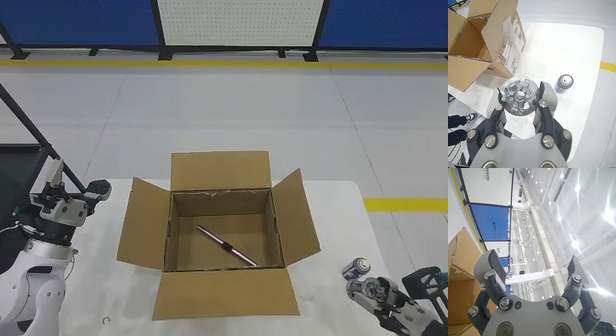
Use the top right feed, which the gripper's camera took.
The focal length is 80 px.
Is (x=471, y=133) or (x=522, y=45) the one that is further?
(x=522, y=45)

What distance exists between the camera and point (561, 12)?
126.8 cm

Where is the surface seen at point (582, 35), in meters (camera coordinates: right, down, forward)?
(0.245, -0.234, 0.386)

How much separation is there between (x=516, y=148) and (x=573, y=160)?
40.70 inches

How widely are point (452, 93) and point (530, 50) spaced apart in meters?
0.577

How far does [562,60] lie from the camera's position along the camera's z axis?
0.371m

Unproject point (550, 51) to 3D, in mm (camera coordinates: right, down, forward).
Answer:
(90, -156, 393)

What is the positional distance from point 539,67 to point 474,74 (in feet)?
0.893

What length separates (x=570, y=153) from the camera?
27.4cm

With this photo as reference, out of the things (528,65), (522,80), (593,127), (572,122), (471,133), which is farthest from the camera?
(593,127)

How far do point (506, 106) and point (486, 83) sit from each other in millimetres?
388

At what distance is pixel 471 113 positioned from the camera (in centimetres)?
106.1

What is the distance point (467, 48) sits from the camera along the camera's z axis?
15.83 inches

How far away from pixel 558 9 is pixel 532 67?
1554 mm

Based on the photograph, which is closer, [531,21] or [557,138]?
[557,138]

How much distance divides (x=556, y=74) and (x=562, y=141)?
315mm

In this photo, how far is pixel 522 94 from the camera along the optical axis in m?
0.106

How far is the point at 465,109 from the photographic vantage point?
3.784ft

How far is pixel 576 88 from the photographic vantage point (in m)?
0.329

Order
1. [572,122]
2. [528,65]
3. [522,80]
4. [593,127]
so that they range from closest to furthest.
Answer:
[522,80]
[572,122]
[528,65]
[593,127]

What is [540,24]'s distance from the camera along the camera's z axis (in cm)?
45.0

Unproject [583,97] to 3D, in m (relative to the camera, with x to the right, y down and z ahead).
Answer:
(0.197, 0.055, 0.315)

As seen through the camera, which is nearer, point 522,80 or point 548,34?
point 522,80
